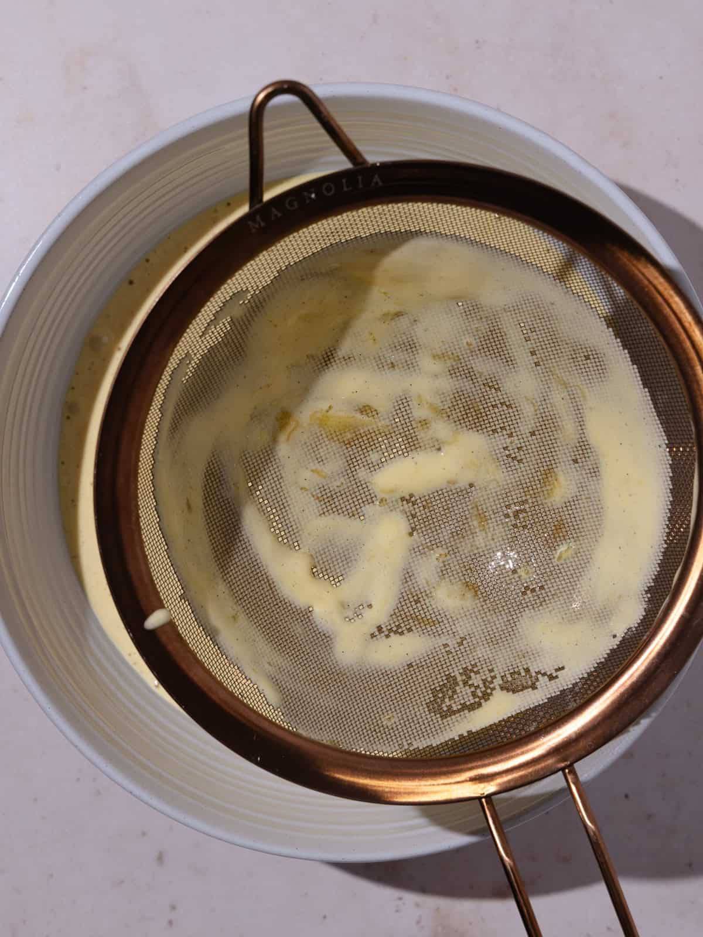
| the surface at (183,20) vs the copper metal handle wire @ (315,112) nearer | copper metal handle wire @ (315,112) |
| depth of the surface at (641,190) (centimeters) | 48.2 |
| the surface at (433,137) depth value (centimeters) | 43.0 |
